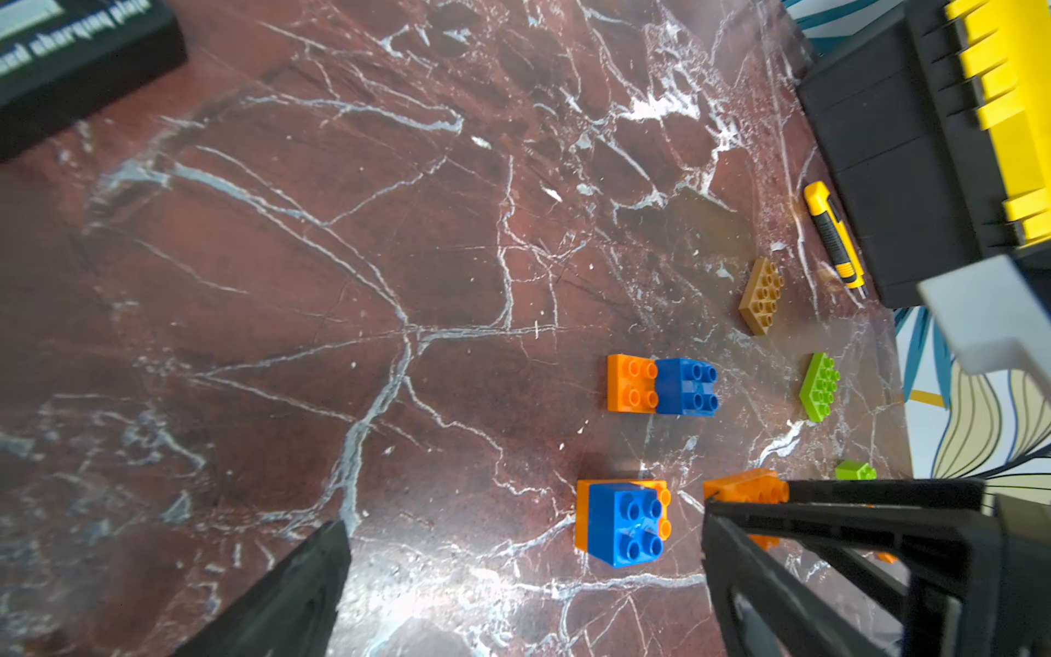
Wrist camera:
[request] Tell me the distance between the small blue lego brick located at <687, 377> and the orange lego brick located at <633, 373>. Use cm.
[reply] 3.2 centimetres
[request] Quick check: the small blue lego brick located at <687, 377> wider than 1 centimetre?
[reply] yes
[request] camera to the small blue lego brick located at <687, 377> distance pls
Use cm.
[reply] 21.8 centimetres
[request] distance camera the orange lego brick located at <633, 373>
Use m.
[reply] 0.219 metres
